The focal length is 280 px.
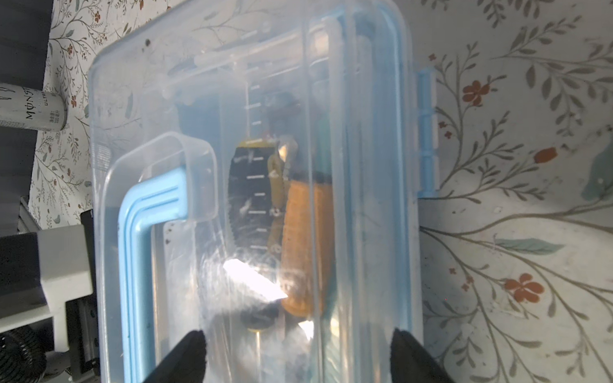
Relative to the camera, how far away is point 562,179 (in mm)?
145

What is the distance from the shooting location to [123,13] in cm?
33.8

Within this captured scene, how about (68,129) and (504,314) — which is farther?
(68,129)

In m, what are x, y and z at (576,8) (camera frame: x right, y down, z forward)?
(0.135, -0.086, 0.141)

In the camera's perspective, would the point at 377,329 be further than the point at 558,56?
No

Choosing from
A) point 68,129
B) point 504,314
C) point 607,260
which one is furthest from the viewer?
point 68,129

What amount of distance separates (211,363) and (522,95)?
201mm

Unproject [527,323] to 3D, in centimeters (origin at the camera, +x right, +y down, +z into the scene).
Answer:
(12.1, 6.8, 15.5)

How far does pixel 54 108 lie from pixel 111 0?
186 millimetres

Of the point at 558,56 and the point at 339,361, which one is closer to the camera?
the point at 339,361

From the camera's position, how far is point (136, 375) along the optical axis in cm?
12.5

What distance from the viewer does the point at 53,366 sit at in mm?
203

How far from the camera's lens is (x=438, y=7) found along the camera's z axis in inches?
6.69

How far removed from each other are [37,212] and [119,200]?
0.558m

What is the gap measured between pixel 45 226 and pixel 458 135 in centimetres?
65.1

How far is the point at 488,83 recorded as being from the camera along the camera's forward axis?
15.9 centimetres

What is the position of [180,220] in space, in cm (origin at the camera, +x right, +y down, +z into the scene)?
(-5.3, 1.1, 11.4)

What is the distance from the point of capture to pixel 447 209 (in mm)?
171

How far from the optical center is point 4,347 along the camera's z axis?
0.624ft

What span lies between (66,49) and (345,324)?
0.563 meters

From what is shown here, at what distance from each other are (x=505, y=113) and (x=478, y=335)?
12.1 cm

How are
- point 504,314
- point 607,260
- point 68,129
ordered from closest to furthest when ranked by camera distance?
point 607,260 → point 504,314 → point 68,129

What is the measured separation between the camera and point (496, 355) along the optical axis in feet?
0.531
